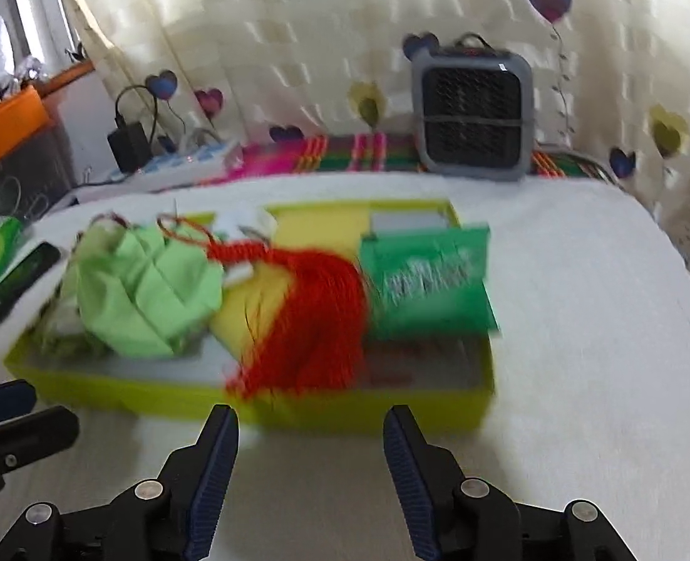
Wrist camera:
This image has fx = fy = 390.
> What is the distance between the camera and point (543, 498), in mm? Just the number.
126
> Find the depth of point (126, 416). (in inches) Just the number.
6.9
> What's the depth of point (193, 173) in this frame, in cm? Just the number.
43.8
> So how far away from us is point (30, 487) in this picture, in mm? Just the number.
138
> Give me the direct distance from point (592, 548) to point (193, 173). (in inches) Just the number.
19.3
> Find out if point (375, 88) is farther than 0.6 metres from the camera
nope
